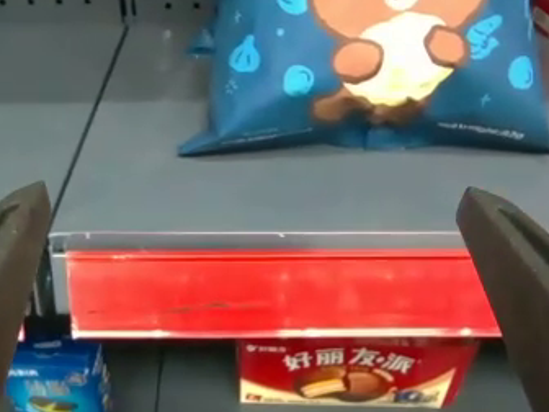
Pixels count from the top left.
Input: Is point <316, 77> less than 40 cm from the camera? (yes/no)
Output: yes
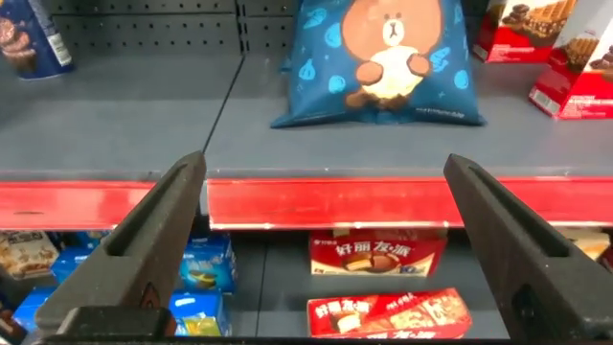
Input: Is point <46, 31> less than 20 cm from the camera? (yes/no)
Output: no
